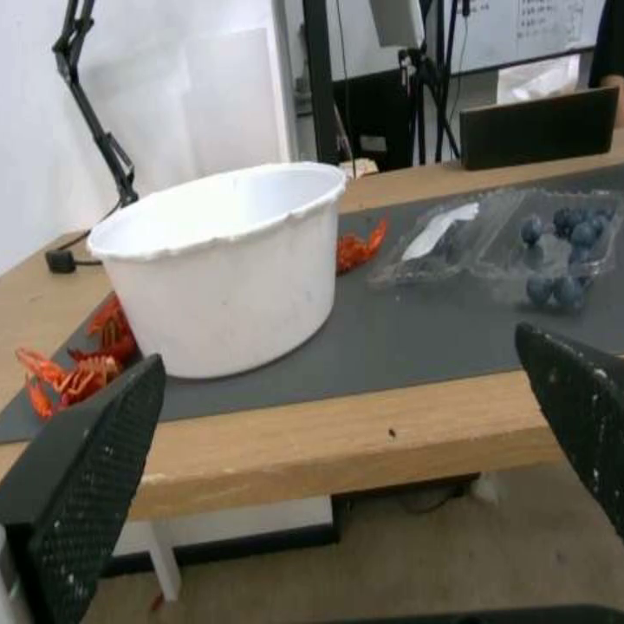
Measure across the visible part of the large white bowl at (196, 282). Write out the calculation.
Real size ≈ 17.6 cm
Edge pixels: (122, 306), (336, 239)
Apparent size = √((336 - 122)² + (306 - 239)²) = 224 px
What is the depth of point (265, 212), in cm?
47.8
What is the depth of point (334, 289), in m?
0.40
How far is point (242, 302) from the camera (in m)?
0.31
